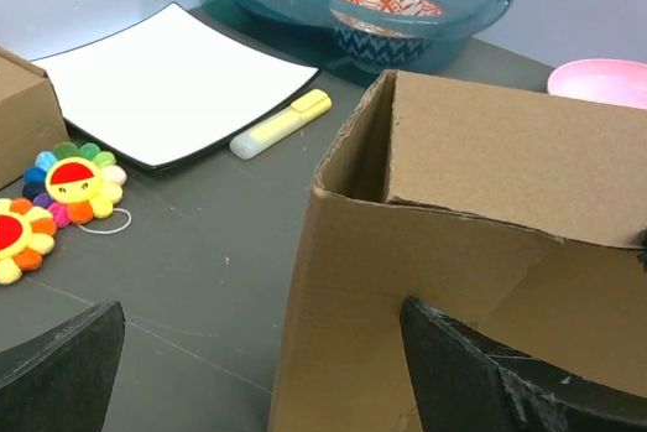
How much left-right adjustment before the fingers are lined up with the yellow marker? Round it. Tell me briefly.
0.04 m to the right or so.

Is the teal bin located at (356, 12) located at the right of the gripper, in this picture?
Yep

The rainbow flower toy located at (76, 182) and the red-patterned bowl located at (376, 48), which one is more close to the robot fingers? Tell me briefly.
the rainbow flower toy

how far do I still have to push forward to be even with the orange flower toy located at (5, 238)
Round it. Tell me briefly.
0.12 m.

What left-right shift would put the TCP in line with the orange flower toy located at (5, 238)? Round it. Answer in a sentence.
It comes to 0.16 m to the left.

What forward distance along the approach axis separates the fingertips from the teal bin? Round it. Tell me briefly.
Approximately 0.36 m.

